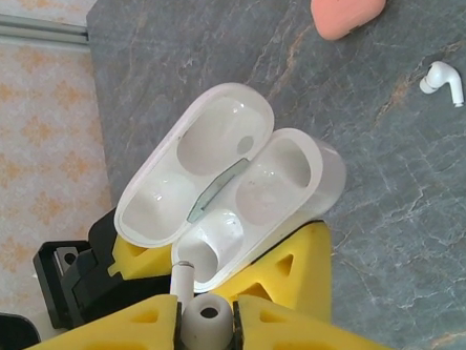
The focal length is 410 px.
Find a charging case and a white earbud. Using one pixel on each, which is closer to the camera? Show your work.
Charging case: pixel (228, 184), depth ≈ 12.2 cm
White earbud: pixel (440, 74), depth ≈ 26.8 cm
Depths: 12.2 < 26.8
Closer to the camera: charging case
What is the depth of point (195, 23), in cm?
49.9
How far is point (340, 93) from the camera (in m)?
0.344
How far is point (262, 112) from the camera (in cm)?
11.0
